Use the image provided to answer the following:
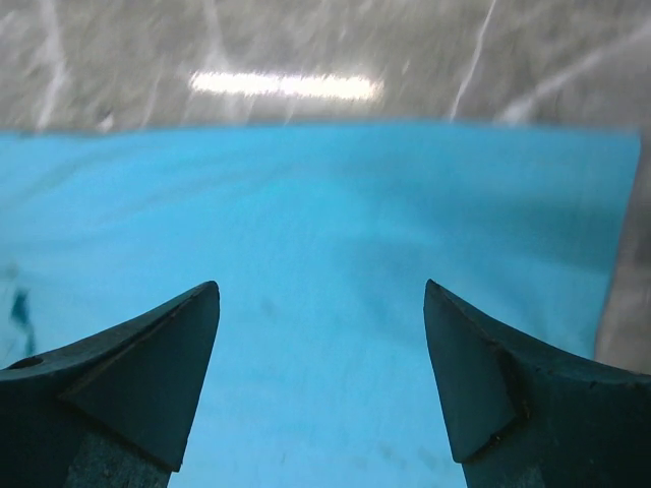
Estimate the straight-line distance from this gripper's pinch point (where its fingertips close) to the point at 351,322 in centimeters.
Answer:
9.3

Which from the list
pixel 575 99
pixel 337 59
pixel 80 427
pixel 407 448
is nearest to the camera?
pixel 80 427

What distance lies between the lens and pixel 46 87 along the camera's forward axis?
9.77 inches

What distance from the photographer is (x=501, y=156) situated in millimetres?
186

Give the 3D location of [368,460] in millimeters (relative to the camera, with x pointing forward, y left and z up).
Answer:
(266, -23, -146)

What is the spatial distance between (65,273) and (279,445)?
20.2cm

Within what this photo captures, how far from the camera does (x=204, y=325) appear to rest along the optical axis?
0.430 feet

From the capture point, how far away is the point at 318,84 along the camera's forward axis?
7.87 inches

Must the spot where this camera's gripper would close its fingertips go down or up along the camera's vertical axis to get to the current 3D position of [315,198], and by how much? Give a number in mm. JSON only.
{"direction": "up", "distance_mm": 42}

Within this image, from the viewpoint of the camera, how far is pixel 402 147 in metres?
0.197

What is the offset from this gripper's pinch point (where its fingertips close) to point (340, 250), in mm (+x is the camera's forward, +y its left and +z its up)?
(75, -9, 14)

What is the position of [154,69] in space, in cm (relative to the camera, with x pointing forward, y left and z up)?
(22.3, 10.1, 9.7)

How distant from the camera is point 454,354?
4.28 inches

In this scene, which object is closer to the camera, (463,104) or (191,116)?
(463,104)

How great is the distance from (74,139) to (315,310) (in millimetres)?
189

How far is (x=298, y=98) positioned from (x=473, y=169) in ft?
0.310

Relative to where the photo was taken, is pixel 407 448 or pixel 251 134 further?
pixel 407 448

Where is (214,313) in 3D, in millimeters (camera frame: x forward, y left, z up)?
(141, 42, -25)

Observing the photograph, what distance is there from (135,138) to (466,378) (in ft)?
0.753

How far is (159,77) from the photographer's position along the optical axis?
0.224 meters

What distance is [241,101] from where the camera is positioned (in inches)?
8.43

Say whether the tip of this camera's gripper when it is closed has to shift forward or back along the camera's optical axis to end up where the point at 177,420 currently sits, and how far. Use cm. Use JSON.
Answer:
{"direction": "back", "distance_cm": 3.9}

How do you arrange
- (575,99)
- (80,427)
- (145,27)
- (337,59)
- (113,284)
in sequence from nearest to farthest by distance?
(80,427), (575,99), (337,59), (145,27), (113,284)

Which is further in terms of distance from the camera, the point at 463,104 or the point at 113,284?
the point at 113,284

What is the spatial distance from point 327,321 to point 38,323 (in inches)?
9.90

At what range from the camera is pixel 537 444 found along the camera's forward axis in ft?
0.212

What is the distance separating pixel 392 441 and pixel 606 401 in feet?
0.769
